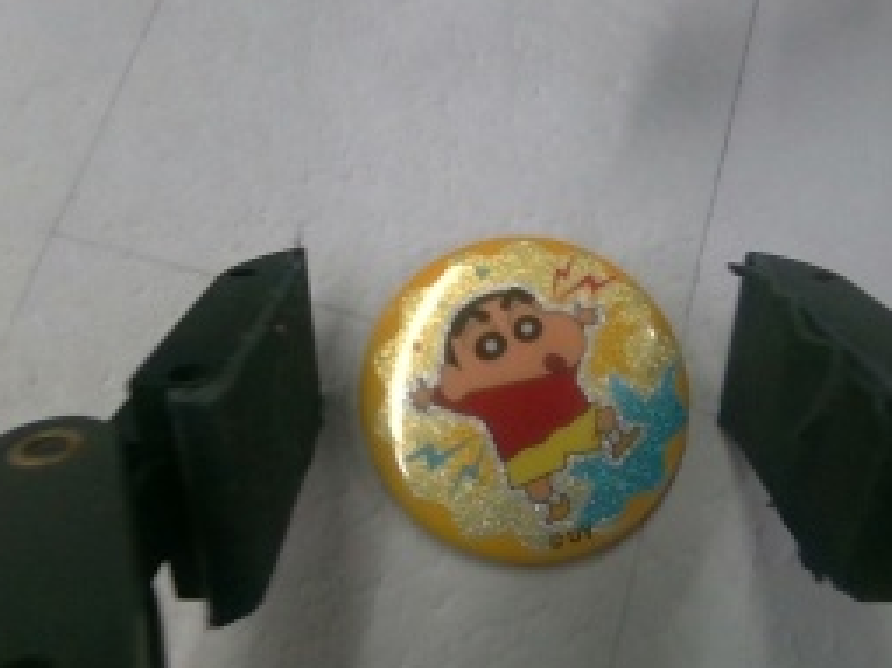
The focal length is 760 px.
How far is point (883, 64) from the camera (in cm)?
12.2
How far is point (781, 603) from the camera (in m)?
0.100
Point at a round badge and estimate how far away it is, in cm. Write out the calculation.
Position in the image: (526, 382)
Endpoints: (362, 400), (687, 400)
Span in pixels = 687 - 362 = 325 px
True span ≈ 4.3 cm
Depth = focal length × true span / span in pixels = 760 × 4.3 / 325 = 10.1 cm
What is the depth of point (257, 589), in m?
0.078
